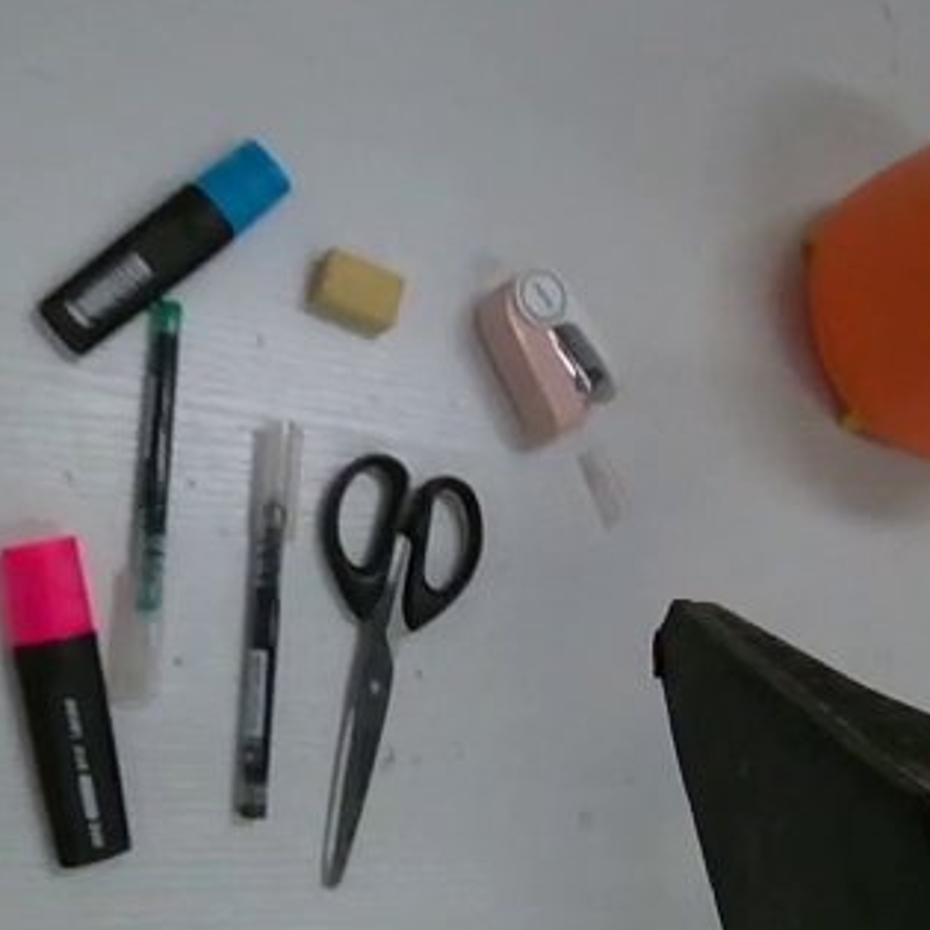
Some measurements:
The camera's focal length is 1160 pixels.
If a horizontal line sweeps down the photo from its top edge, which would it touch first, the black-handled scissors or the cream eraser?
the cream eraser
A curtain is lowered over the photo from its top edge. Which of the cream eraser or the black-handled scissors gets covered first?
the cream eraser
